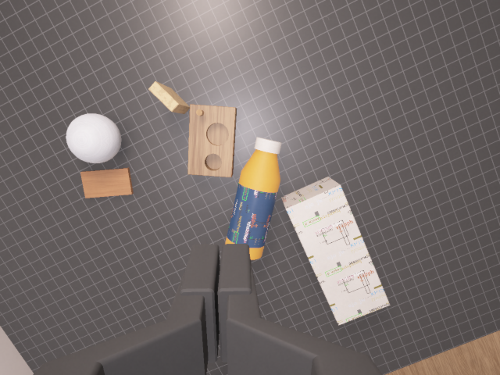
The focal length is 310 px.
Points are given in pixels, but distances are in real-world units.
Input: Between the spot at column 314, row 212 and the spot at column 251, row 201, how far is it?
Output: 7.0 centimetres
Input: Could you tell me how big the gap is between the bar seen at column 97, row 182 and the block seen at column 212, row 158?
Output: 7.9 centimetres
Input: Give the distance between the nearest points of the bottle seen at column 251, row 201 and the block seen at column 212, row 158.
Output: 0.9 centimetres
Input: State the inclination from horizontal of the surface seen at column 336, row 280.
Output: 0 degrees
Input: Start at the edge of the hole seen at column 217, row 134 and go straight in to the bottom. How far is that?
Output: 0.8 centimetres
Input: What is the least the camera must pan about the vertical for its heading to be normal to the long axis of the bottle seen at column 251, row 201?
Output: 77 degrees
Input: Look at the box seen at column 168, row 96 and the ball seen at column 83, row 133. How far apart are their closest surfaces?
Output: 6.3 centimetres
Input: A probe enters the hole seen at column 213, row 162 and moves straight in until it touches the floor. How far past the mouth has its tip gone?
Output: 1.4 centimetres
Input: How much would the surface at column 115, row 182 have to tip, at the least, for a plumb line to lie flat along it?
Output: 90 degrees
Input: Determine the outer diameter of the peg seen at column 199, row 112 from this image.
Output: 0.7 centimetres
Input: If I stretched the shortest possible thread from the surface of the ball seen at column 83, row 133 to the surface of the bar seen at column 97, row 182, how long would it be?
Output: 1.7 centimetres
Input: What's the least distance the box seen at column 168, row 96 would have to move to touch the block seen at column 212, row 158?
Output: 0.4 centimetres
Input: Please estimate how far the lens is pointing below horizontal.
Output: 79 degrees
